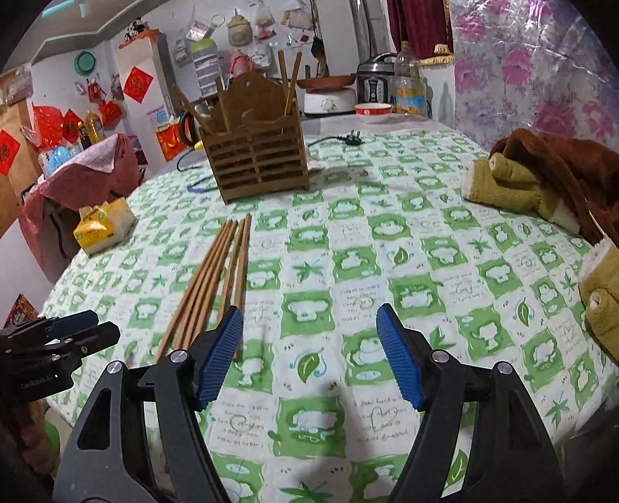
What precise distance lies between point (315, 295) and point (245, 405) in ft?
0.355

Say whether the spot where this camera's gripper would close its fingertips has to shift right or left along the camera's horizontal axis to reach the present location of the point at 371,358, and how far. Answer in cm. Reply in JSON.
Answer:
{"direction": "right", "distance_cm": 4.2}

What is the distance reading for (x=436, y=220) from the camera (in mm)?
250

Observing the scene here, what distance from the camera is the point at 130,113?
1710 mm

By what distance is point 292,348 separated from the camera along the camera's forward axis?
167mm

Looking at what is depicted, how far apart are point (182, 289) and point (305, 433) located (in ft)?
0.642

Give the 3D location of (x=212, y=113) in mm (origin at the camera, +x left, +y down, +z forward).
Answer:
(157, -216, 318)

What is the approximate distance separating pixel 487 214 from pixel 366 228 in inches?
6.61

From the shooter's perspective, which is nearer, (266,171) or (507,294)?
(507,294)

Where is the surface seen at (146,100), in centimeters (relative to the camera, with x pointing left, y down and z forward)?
(167.9, -151.1, 164.7)

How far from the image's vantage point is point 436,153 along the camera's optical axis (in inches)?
15.74

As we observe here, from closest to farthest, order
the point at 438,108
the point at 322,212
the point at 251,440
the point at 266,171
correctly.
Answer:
1. the point at 251,440
2. the point at 322,212
3. the point at 266,171
4. the point at 438,108

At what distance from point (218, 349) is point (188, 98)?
2851 mm

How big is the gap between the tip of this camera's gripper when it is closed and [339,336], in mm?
54

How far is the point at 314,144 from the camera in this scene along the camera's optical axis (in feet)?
1.713

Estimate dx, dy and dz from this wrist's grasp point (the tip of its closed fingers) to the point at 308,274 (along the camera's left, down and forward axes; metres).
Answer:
(0.003, -0.011, 0.093)

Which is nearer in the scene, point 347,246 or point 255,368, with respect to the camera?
point 255,368

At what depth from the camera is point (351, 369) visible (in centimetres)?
14.7

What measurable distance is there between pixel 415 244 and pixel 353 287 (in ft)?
0.273

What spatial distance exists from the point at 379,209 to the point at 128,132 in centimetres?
323.5

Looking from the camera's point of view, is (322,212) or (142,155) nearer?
(322,212)

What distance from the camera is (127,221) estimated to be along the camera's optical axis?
14.60 inches

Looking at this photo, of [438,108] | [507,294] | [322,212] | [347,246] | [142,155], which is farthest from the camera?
[142,155]

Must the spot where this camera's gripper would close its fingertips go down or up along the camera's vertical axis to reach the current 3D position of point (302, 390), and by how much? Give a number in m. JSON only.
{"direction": "down", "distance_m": 0.060}

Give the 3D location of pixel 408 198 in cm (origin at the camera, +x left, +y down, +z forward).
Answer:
(-13.0, -6.5, 29.1)

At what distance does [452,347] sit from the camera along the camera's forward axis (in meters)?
0.140

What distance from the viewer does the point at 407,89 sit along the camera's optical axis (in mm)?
608
